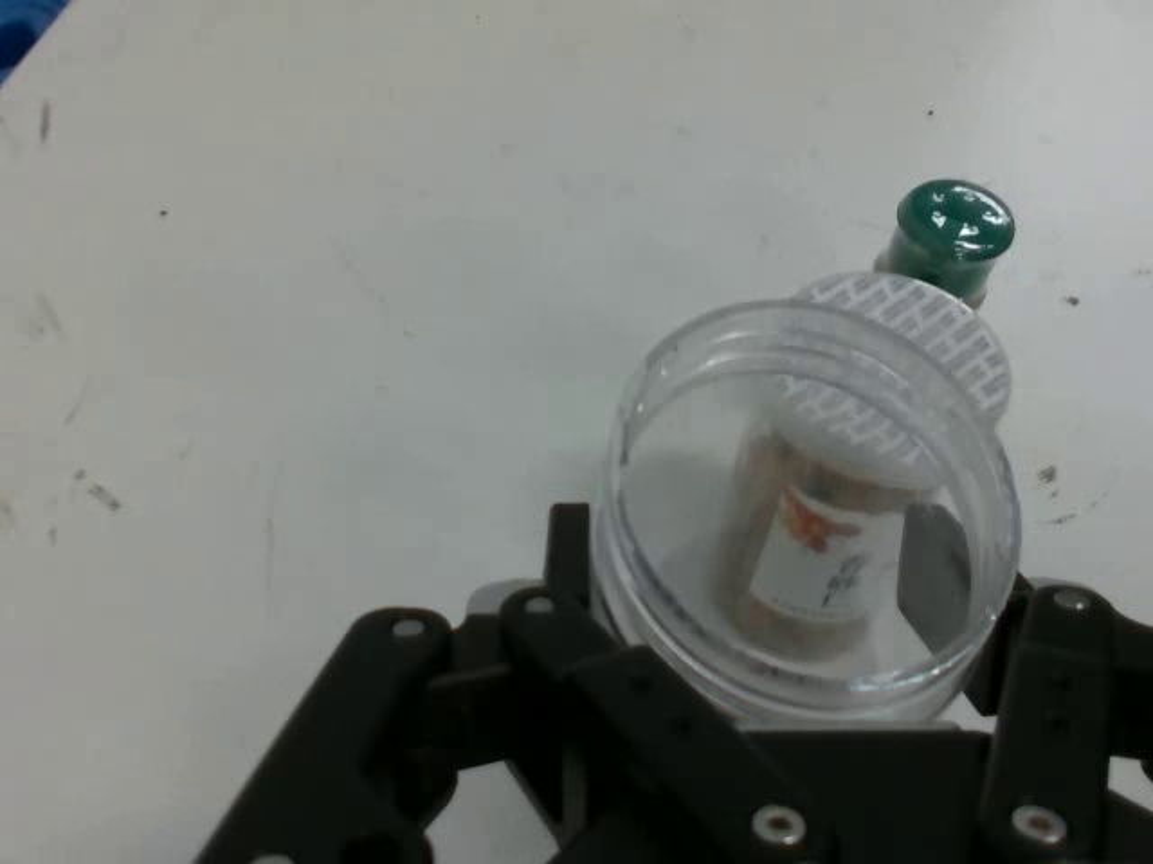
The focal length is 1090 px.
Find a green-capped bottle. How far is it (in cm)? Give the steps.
Location: (953, 220)
Edges: (898, 215), (1000, 256)
Apparent size = √((1000 − 898)² + (256 − 215)²) = 110 px
Real size ≈ 3.3 cm
Depth = focal length × real size ÷ apparent size = 1090 × 3.3 ÷ 110 = 32.7 cm
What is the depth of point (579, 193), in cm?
49.4
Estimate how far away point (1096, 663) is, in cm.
12.7
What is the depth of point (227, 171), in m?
0.495
